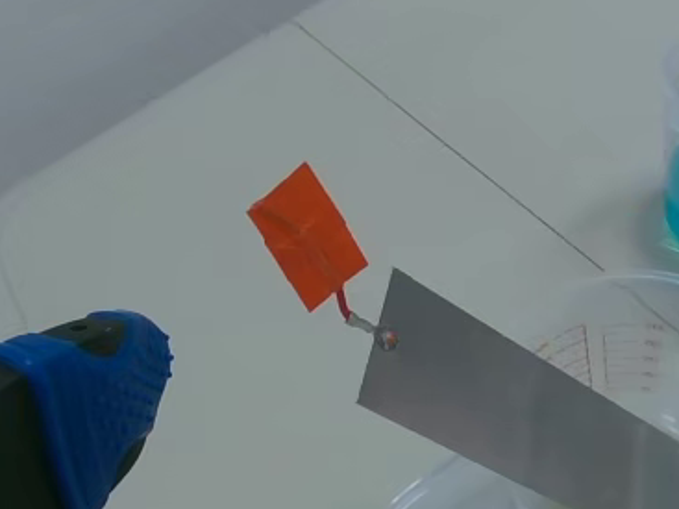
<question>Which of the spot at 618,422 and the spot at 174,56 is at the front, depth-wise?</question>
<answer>That's the spot at 618,422.</answer>
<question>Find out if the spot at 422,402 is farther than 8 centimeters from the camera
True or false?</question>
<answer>true</answer>
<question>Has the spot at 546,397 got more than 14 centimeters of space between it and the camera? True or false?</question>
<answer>true</answer>
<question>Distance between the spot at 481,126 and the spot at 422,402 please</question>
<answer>Estimated: 25.1 centimeters.</answer>
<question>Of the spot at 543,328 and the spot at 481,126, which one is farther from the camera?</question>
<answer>That's the spot at 481,126.</answer>
